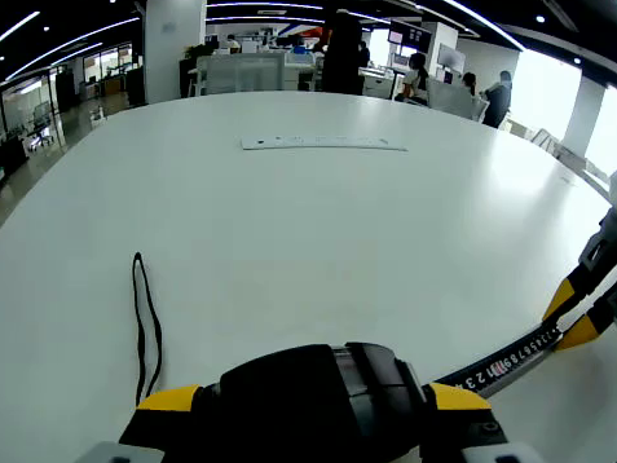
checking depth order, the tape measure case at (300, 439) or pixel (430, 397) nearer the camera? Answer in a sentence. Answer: Checking the tape measure case at (300, 439) against pixel (430, 397), the one with less depth is the tape measure case at (300, 439).
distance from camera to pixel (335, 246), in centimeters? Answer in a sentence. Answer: Pixel (335, 246) has a depth from the camera of 24.1 cm.
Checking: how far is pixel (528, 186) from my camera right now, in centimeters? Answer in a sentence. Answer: The depth of pixel (528, 186) is 48.7 cm.
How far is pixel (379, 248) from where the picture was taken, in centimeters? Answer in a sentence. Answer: Looking through the camera, pixel (379, 248) is about 24.4 cm away.
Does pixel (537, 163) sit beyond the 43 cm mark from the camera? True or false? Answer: True
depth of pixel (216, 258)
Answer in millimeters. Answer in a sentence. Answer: Pixel (216, 258) appears at a camera distance of 217 mm.
